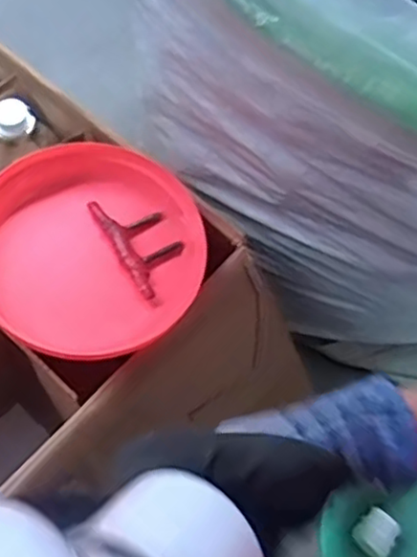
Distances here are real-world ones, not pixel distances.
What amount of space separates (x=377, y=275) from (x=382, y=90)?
30.6 cm

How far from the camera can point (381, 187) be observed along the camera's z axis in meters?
0.596

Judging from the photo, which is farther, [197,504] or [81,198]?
[81,198]

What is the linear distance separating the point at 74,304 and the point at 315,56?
1.159ft

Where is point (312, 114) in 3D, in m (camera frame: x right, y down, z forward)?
(0.084, -0.134, 0.550)

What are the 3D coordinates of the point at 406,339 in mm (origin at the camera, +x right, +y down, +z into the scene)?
(236, 70, 861)

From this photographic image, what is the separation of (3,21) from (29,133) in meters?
0.558

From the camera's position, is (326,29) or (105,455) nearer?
(326,29)

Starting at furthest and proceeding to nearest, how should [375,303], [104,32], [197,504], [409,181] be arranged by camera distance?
[104,32], [375,303], [409,181], [197,504]

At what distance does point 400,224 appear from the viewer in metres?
0.623

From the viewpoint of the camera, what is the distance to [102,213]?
2.322 feet

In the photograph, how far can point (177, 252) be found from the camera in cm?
70.7

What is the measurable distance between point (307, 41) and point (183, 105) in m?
0.273

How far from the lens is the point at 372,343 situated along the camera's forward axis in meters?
0.895

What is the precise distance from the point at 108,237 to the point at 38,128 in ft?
0.671

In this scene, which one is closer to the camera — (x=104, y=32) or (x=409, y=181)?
(x=409, y=181)

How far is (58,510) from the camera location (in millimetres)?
598

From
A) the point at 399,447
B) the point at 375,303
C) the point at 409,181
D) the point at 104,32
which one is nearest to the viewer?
the point at 399,447

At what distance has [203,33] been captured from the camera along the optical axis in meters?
0.574

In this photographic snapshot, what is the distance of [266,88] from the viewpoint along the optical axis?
0.558 metres

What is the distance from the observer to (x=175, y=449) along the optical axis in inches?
14.07

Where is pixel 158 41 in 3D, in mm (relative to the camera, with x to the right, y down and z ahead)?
(-49, -233, 646)

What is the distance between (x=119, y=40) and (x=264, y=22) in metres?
0.763
